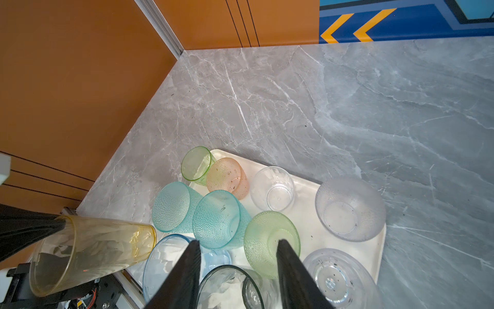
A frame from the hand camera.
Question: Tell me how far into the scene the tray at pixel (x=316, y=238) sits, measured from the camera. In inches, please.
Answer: 11.8in

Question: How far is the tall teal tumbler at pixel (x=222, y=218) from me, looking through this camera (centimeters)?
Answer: 25.4cm

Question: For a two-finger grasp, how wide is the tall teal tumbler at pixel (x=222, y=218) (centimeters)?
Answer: 8.2cm

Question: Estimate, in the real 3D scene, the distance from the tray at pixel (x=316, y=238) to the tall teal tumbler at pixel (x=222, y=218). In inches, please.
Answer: 6.8in

